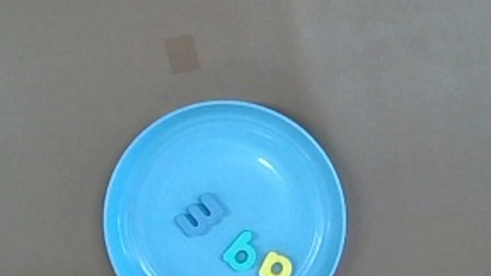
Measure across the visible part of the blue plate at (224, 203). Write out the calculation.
Actual span ~ 19.7 cm
Edge pixels: (104, 220), (345, 220)
Span in the image = 345 - 104 = 241 px
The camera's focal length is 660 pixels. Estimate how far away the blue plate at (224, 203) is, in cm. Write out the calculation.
Depth = focal length * actual span / span in the image = 660 * 19.7 / 241 = 54.0 cm
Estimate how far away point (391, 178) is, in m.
0.56
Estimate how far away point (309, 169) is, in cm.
55.2
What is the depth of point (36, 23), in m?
0.55
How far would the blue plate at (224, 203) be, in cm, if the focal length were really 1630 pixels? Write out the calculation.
Depth = focal length * actual span / span in the image = 1630 * 19.7 / 241 = 133.2 cm
